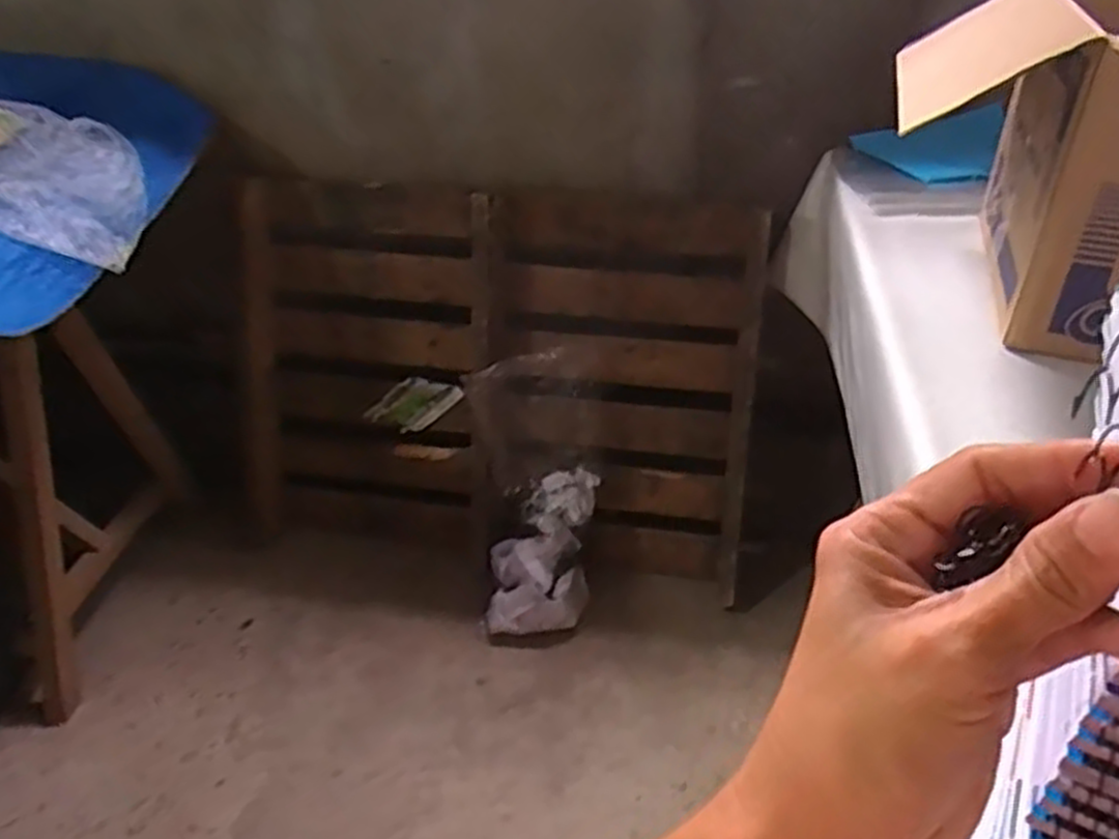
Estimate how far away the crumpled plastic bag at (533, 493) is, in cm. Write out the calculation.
Endpoints: (524, 354), (551, 633)
Real size: about 51.6 cm
Apparent size = sqrt((551 - 524)^2 + (633 - 354)^2) = 280 px
Focal length: about 810 px
Distance from the camera = focal length * real size / apparent size = 810 * 51.6 / 280 = 149.3 cm
